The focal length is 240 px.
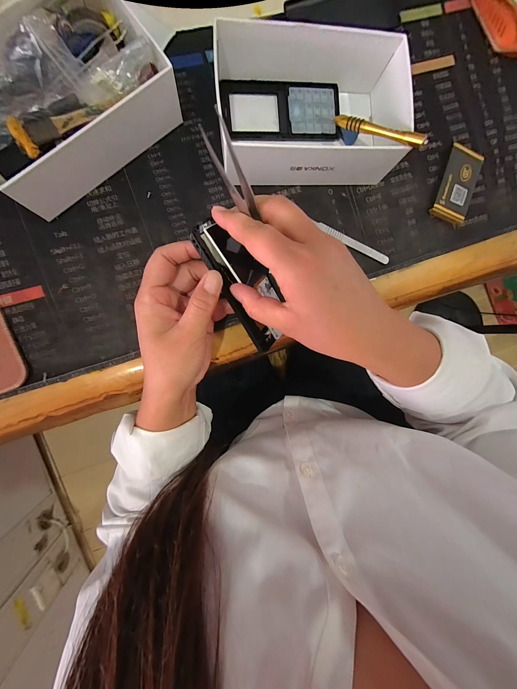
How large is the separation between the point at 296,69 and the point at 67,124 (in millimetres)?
219

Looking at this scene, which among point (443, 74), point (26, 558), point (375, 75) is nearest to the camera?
point (375, 75)

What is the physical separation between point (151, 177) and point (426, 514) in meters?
0.377

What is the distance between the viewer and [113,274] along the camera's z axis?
0.240 m

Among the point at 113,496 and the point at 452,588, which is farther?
the point at 113,496

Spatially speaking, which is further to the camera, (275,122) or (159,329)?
(275,122)

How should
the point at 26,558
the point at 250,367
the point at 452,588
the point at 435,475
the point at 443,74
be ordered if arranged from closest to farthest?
the point at 452,588 < the point at 435,475 < the point at 443,74 < the point at 250,367 < the point at 26,558

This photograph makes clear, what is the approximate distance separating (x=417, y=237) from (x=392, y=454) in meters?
0.248

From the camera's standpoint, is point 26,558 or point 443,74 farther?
point 26,558

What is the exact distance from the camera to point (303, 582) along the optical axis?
16.0cm

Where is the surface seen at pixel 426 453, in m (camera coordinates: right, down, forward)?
(0.146, 0.095, 0.208)

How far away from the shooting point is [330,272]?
0.484 ft

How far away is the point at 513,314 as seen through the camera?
109.6 cm

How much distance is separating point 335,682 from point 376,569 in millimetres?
59

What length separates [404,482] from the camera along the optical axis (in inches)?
7.73

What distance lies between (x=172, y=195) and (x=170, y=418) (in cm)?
22.4

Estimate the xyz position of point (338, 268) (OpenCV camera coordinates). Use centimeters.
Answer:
(5.0, -4.8, 15.1)

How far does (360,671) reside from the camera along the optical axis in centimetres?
13.2

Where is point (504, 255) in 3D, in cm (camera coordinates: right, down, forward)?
(31.8, -11.5, 30.9)

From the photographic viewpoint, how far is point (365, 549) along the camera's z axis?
0.171m

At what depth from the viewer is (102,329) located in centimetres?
24.3

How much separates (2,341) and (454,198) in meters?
0.505

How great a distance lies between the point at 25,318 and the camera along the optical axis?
232 mm
